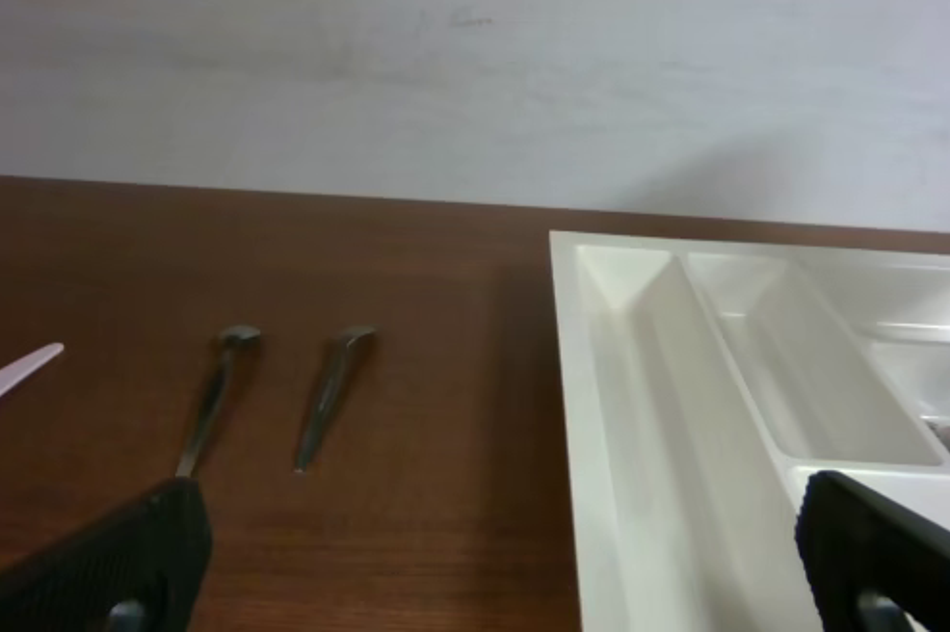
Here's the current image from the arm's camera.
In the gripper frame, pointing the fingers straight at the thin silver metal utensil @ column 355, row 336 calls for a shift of 4.0 inches left and 5.5 inches down.
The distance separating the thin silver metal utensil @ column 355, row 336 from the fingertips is 13.3 inches.
